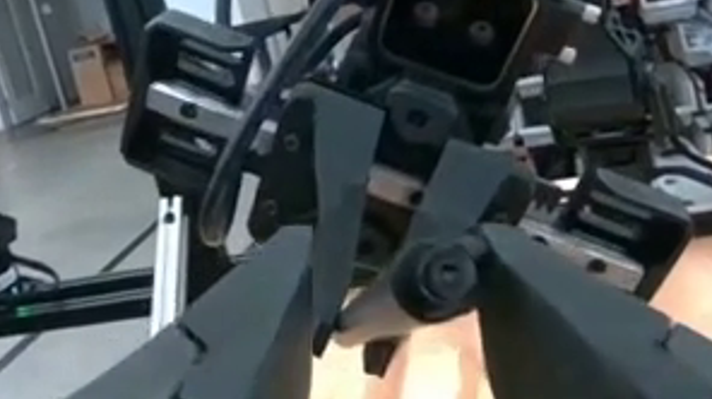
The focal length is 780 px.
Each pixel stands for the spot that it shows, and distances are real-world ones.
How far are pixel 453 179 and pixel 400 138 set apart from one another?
26 millimetres

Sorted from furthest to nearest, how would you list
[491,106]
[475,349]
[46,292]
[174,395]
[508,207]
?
[46,292], [475,349], [491,106], [508,207], [174,395]

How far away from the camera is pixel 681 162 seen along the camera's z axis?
625 mm

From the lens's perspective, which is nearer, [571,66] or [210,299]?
[210,299]

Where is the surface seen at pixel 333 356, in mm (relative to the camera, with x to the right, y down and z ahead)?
(-17, 111, 567)

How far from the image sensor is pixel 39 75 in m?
5.282

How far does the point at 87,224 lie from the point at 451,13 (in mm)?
3779

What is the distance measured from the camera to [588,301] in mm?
82

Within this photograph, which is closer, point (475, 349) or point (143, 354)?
point (143, 354)

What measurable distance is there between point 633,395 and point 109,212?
158.71 inches

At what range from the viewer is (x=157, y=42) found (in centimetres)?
24.4

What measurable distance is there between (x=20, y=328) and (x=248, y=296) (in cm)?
73.3

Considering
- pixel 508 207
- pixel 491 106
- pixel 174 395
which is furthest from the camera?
pixel 491 106

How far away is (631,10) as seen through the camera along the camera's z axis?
6.788 feet

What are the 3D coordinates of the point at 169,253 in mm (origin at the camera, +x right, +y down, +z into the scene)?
(-155, 44, 644)

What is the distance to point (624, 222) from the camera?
248 millimetres

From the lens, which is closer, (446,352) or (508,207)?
(508,207)

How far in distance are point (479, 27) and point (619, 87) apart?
1.270 ft

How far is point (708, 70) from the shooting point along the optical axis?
2102 mm

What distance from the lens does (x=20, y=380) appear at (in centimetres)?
264.4

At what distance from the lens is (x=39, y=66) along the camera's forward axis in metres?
5.262

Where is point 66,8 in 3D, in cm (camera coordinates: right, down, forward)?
(-200.7, -132.0, 516.7)

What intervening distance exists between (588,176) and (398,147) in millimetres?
60
